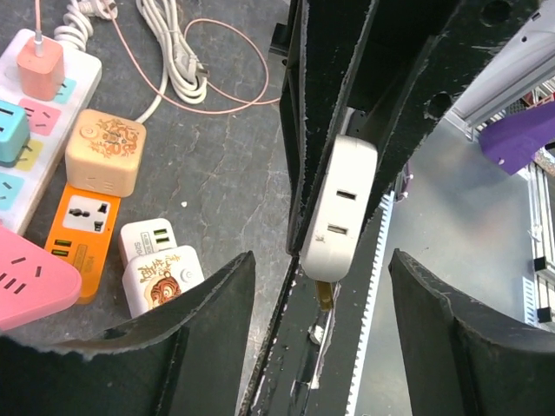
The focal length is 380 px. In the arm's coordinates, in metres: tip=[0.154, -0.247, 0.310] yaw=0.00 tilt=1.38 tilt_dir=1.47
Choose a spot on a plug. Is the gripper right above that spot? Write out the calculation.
Plug: pixel (1, 132)
Spot straight below the gripper: (323, 256)
Error right in the picture: about -0.186 m
Error up in the picture: about 0.147 m
Picture right, in the arm's axes = (cos(yaw), sin(yaw)) = (cos(0.00), sin(0.00)) = (1.000, 0.000)
Picture up, in the arm's axes = (-sin(yaw), cos(yaw)) = (0.000, 1.000)
Move = error right * picture right + error up * picture up = -0.186 * (1.000, 0.000) + 0.147 * (0.000, 1.000) = (-0.186, 0.147) m
Goal = tip + move = (0.154, -0.247) + (-0.186, 0.147) = (-0.032, -0.100) m
Length of the move = sqrt((-0.186)^2 + 0.147^2) = 0.237 m
Lined up (within 0.02 m)? 0.237 >= 0.02, so no
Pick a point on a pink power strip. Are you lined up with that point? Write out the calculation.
Pink power strip: pixel (19, 284)
Spot straight below the gripper: (323, 256)
Error right in the picture: about -0.129 m
Error up in the picture: about 0.017 m (measured in the arm's xy plane; from this camera angle, the point appears below the landing spot)
Picture right, in the arm's axes = (cos(yaw), sin(yaw)) = (cos(0.00), sin(0.00)) = (1.000, 0.000)
Picture up, in the arm's axes = (-sin(yaw), cos(yaw)) = (0.000, 1.000)
Move = error right * picture right + error up * picture up = -0.129 * (1.000, 0.000) + 0.017 * (0.000, 1.000) = (-0.129, 0.017) m
Goal = tip + move = (0.154, -0.247) + (-0.129, 0.017) = (0.025, -0.230) m
Length of the move = sqrt((-0.129)^2 + 0.017^2) = 0.130 m
Lined up (within 0.02 m)? 0.130 >= 0.02, so no
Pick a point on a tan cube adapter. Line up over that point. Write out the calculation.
Tan cube adapter: pixel (106, 145)
Spot straight below the gripper: (323, 256)
Error right in the picture: about -0.110 m
Error up in the picture: about 0.152 m
Picture right, in the arm's axes = (cos(yaw), sin(yaw)) = (cos(0.00), sin(0.00)) = (1.000, 0.000)
Picture up, in the arm's axes = (-sin(yaw), cos(yaw)) = (0.000, 1.000)
Move = error right * picture right + error up * picture up = -0.110 * (1.000, 0.000) + 0.152 * (0.000, 1.000) = (-0.110, 0.152) m
Goal = tip + move = (0.154, -0.247) + (-0.110, 0.152) = (0.044, -0.095) m
Length of the move = sqrt((-0.110)^2 + 0.152^2) = 0.188 m
Lined up to begin with (within 0.02 m)? 0.188 >= 0.02, so no
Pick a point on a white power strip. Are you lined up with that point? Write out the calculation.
White power strip: pixel (16, 184)
Spot straight below the gripper: (323, 256)
Error right in the picture: about -0.175 m
Error up in the picture: about 0.124 m
Picture right, in the arm's axes = (cos(yaw), sin(yaw)) = (cos(0.00), sin(0.00)) = (1.000, 0.000)
Picture up, in the arm's axes = (-sin(yaw), cos(yaw)) = (0.000, 1.000)
Move = error right * picture right + error up * picture up = -0.175 * (1.000, 0.000) + 0.124 * (0.000, 1.000) = (-0.175, 0.124) m
Goal = tip + move = (0.154, -0.247) + (-0.175, 0.124) = (-0.021, -0.123) m
Length of the move = sqrt((-0.175)^2 + 0.124^2) = 0.214 m
Lined up (within 0.02 m)? 0.214 >= 0.02, so no
